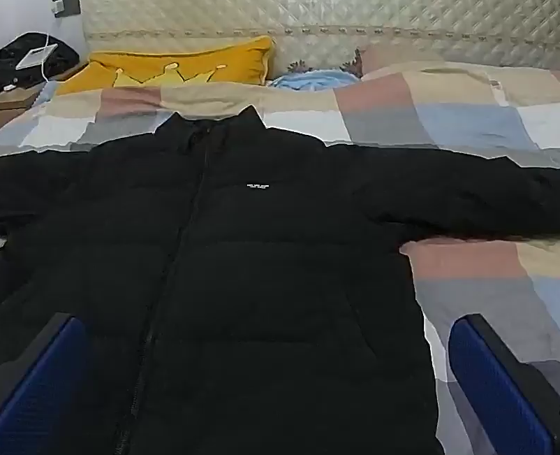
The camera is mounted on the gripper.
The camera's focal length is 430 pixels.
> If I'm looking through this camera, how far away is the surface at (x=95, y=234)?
About 0.55 m.
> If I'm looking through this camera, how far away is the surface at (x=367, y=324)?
About 0.41 m.
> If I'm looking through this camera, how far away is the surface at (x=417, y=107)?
About 0.92 m.
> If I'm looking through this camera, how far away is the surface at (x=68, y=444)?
About 0.30 m.
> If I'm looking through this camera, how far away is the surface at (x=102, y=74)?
About 1.14 m.
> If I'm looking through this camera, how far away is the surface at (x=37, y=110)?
About 1.08 m.
